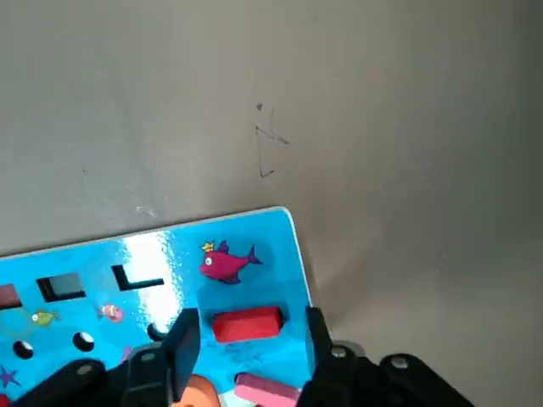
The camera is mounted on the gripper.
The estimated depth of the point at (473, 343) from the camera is 155 millimeters.
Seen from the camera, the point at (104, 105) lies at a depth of 147 millimeters.
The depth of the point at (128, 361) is 105 millimeters.
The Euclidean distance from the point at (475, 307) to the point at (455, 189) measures 58 millimeters.
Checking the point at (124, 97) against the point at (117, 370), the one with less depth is the point at (117, 370).
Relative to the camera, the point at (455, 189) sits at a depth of 138 millimeters.
